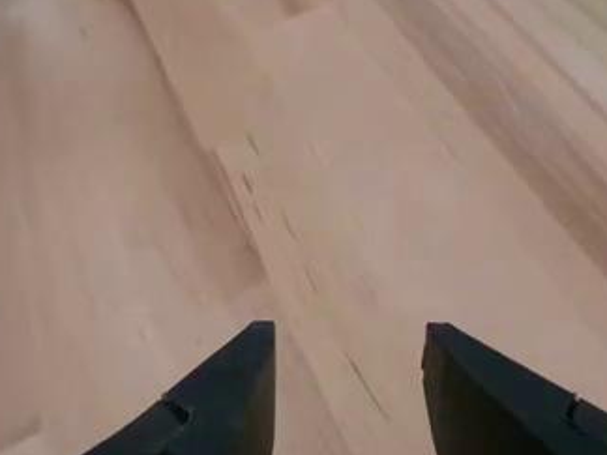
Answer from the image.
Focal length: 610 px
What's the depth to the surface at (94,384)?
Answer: 8.4 inches
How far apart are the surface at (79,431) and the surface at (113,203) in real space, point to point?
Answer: 3.8 inches
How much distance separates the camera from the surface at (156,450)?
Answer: 2.4 inches
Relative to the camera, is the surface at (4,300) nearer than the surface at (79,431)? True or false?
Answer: false
